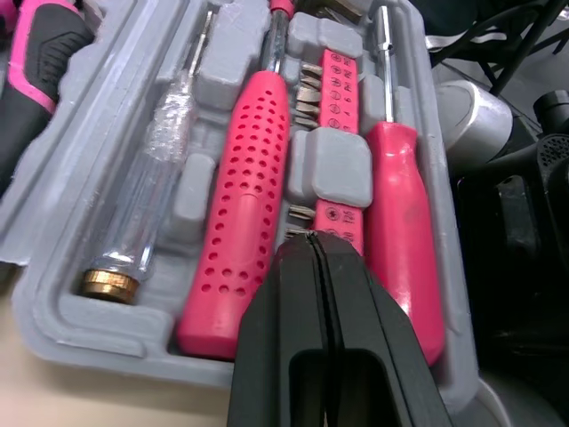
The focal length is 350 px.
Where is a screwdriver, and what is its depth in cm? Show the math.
Pixel: (245, 205)
Edges: (219, 172), (281, 188)
Apparent size = √((281 − 219)² + (188 − 172)²) = 64 px
Physical size ≈ 2.0 cm
Distance from the camera = focal length × physical size / apparent size = 350 × 2.0 / 64 = 10.9 cm
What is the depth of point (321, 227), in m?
0.10
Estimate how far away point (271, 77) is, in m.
0.13
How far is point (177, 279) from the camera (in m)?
0.10
